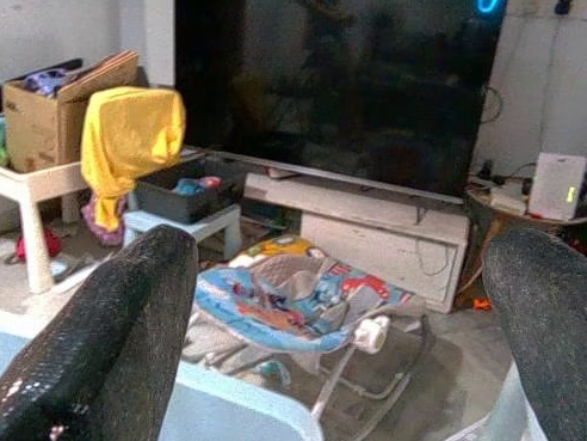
In this image, the depth of point (557,244) is roughly 0.1 meters.
The z-distance from the camera to point (115,159) is 1.5 meters.
Comparing how far point (144,412) and point (343,348) are from the camera, the nearer is point (144,412).
Of point (365,403) and point (70,109), the more remote from the camera is point (70,109).
The estimated depth of point (356,302) from the camera is 1.3 meters.
Measured point to point, point (365,403) and point (70,109) are 1.2 meters apart.
